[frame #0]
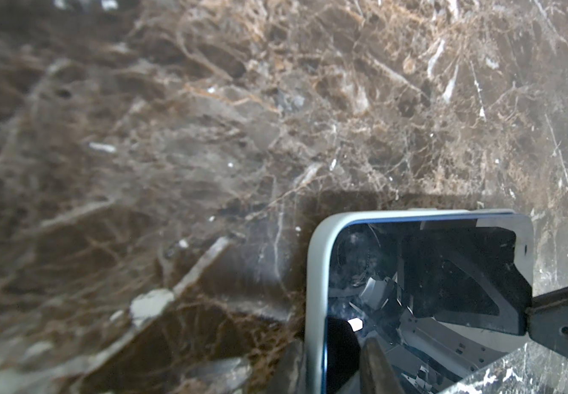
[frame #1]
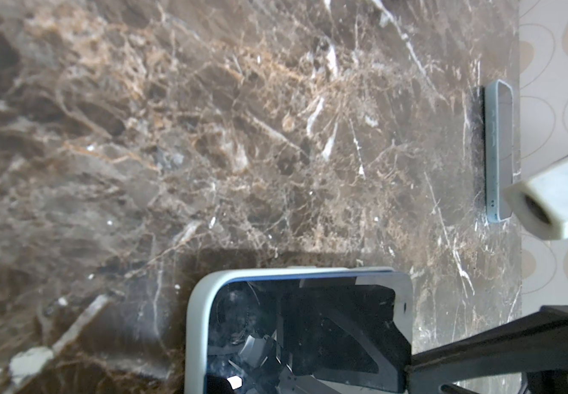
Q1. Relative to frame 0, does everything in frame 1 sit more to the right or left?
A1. left

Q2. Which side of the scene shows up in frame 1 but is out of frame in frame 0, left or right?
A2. right

